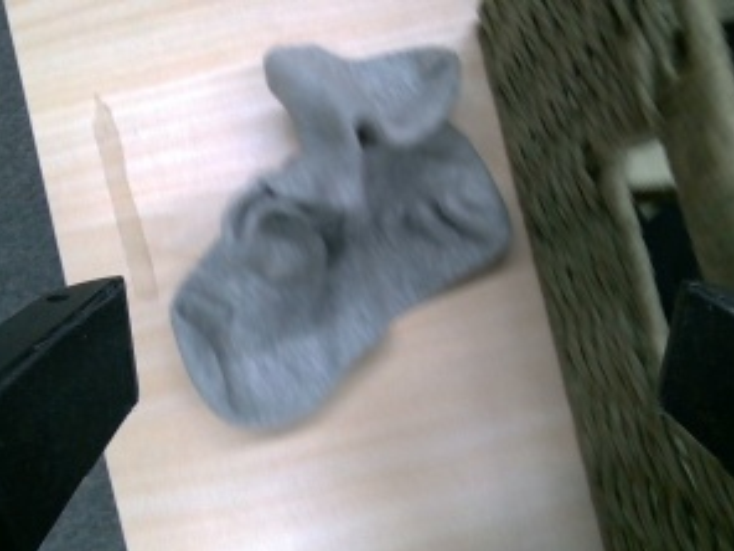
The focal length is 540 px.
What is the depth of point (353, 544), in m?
0.21
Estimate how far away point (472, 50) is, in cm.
22.6
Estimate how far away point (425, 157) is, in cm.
21.4
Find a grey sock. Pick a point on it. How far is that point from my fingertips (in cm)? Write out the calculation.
Where the fingertips would meet: pixel (407, 307), depth ≈ 11.2 cm
Grey sock: pixel (340, 261), depth ≈ 21.3 cm
Forward = object depth - fingertip depth = 21.3 - 11.2 = 10.1 cm
Right of the fingertips ≈ -1.7 cm
Down from the fingertips ≈ -1.6 cm
Straight-line distance = sqrt(forward^2 + right^2 + down^2) = sqrt(10.1^2 + (-1.7)^2 + (-1.6)^2) = 10.4 cm
